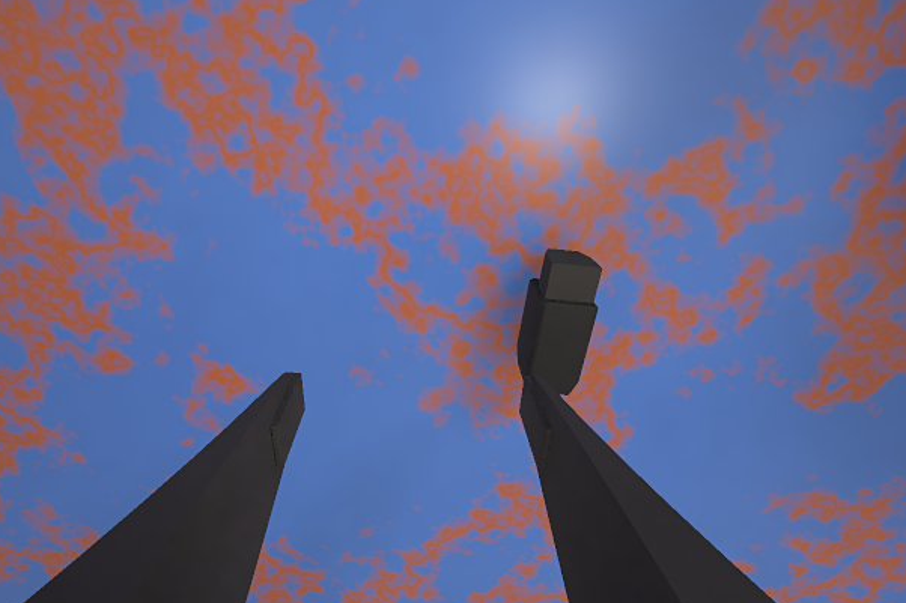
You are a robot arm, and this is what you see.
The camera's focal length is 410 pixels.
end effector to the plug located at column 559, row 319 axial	1 centimetre
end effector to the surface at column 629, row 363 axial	3 centimetres
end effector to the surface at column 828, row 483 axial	2 centimetres
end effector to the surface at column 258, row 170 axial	4 centimetres
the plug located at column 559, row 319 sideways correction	right 4 centimetres
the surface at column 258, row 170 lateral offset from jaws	left 5 centimetres
